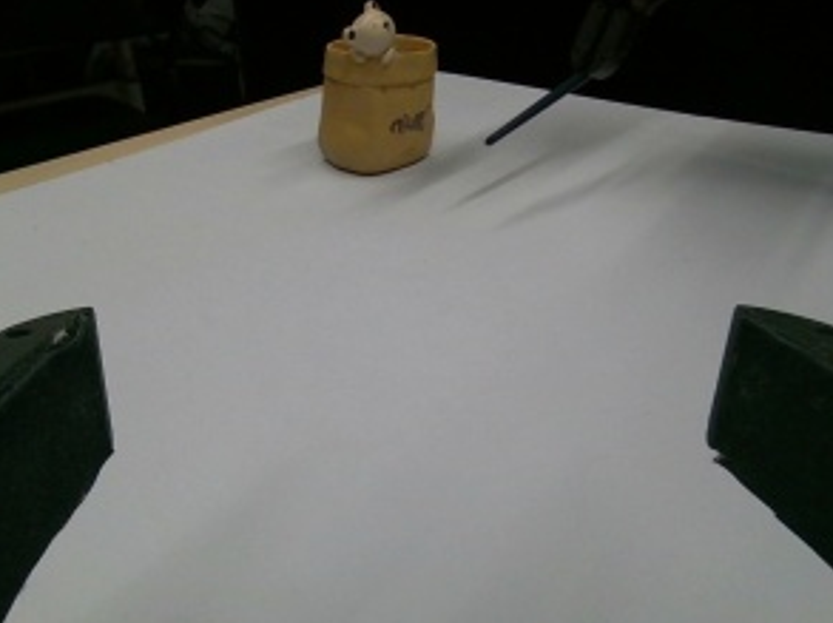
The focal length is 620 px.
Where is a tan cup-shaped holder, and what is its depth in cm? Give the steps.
Position in the image: (376, 95)
Edge pixels: (323, 101), (434, 106)
Span in pixels = sqrt((434 - 323)^2 + (106 - 101)^2) = 111 px
Physical span: about 7.6 cm
Depth = focal length * physical span / span in pixels = 620 * 7.6 / 111 = 42.5 cm
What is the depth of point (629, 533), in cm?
18.8
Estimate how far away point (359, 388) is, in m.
0.246
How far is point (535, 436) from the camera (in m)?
0.223
